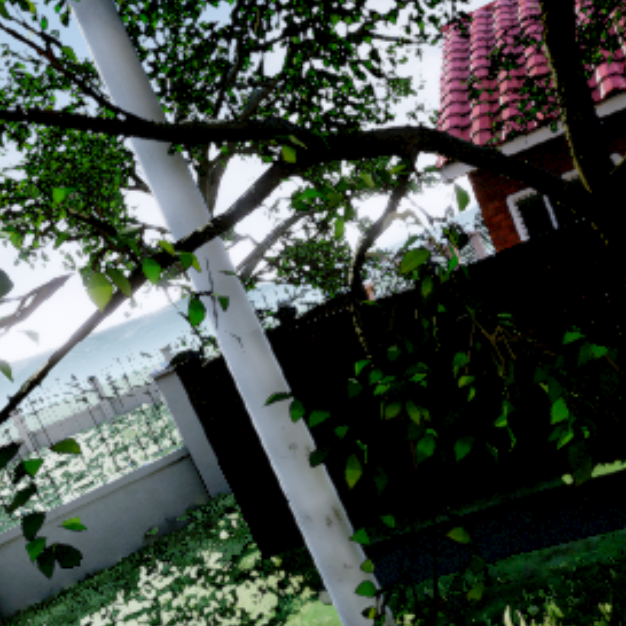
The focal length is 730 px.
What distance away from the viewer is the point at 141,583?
10513mm

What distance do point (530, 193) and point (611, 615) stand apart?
8565 mm

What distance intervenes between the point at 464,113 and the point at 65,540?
9510 millimetres

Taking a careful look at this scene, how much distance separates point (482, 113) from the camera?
1233 centimetres

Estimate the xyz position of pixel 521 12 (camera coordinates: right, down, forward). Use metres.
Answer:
(4.35, -6.13, 14.70)

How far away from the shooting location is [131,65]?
4.31 metres

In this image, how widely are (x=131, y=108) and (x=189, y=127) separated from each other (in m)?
2.06

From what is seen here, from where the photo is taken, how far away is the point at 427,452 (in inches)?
64.6

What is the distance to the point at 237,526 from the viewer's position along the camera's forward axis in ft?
33.8

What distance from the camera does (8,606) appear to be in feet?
38.6

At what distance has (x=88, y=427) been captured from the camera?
1485 inches

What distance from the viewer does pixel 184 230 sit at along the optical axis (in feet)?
14.2

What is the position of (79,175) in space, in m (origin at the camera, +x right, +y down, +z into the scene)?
(-6.35, -3.90, 23.25)

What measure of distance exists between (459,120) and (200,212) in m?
9.42

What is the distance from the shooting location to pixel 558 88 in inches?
147

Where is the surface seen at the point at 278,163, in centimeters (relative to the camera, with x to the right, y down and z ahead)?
(-8, -46, 237)

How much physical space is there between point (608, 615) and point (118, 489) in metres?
9.08

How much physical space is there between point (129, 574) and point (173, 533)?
1.32 metres
